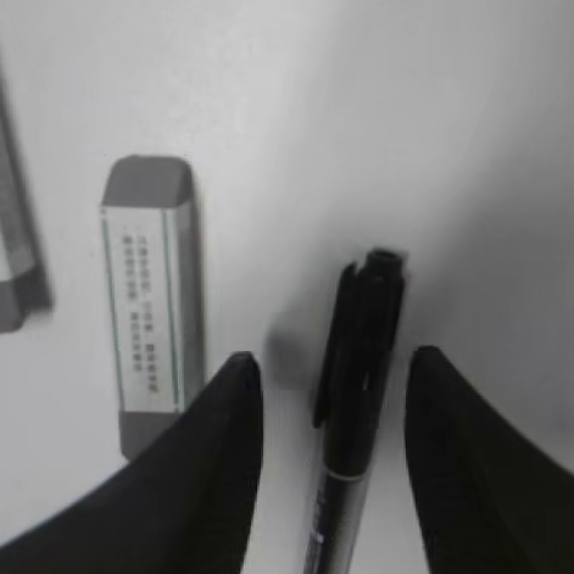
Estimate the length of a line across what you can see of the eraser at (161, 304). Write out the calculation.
Actual size ≈ 1.9 cm
Edge pixels: (111, 309), (203, 301)
Size in pixels = √((203 − 111)² + (309 − 301)²) = 92 px
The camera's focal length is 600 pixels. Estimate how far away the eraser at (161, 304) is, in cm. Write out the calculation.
Depth = focal length × actual size ÷ size in pixels = 600 × 1.9 ÷ 92 = 12.4 cm
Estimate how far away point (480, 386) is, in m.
0.14
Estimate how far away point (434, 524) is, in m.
0.10
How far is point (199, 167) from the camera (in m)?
0.12
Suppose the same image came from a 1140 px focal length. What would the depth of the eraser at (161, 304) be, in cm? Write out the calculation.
Depth = focal length × actual size ÷ size in pixels = 1140 × 1.9 ÷ 92 = 23.5 cm
